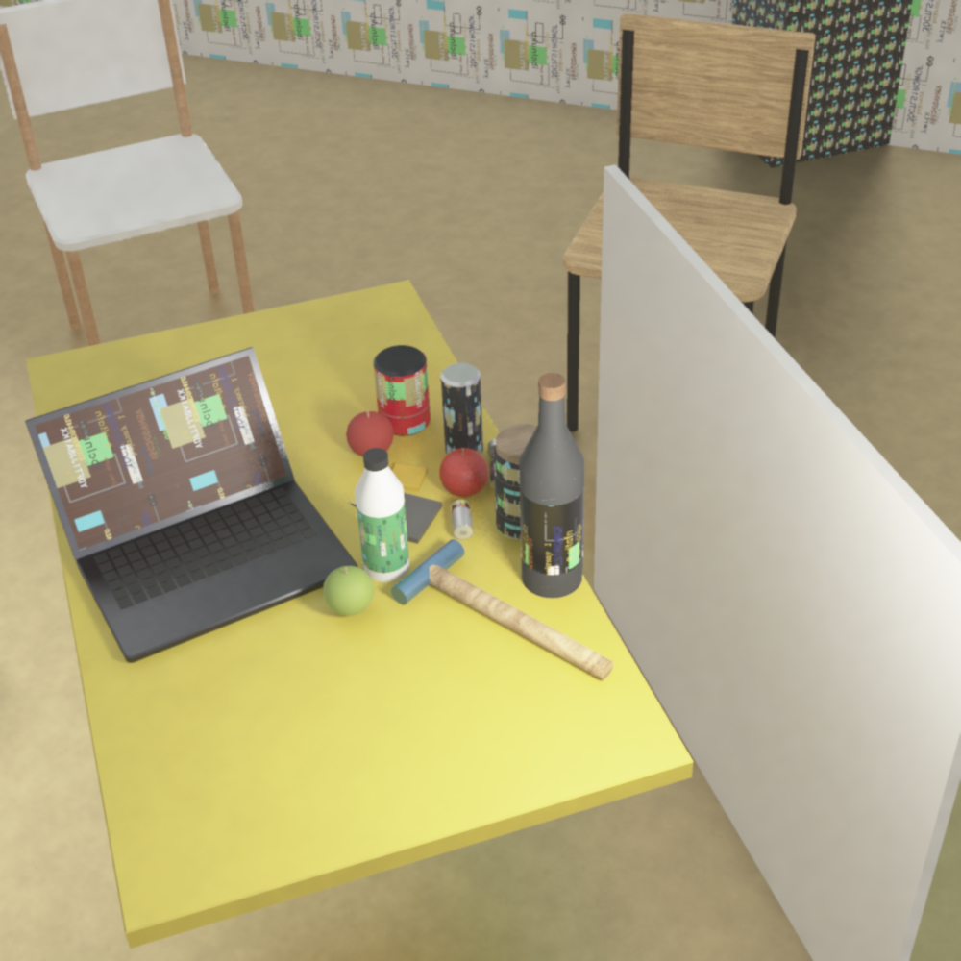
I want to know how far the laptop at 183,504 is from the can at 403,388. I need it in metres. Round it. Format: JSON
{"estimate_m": 0.3}
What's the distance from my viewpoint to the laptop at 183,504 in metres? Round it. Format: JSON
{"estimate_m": 1.9}
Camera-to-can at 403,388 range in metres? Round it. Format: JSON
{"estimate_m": 2.0}
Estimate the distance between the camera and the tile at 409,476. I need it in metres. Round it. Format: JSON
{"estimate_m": 1.9}
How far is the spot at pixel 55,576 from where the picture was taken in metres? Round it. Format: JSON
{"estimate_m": 3.0}
